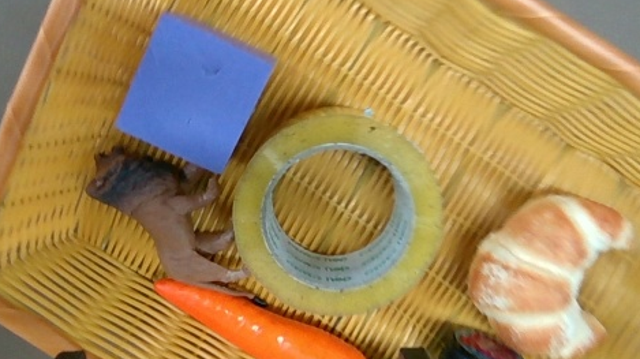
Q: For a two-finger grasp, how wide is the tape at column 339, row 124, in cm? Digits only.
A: 11.0
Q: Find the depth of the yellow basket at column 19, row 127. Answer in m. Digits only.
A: 0.263
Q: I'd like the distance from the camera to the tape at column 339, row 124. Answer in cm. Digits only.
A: 26.7
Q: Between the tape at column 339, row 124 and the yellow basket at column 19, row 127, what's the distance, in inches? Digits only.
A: 6.3
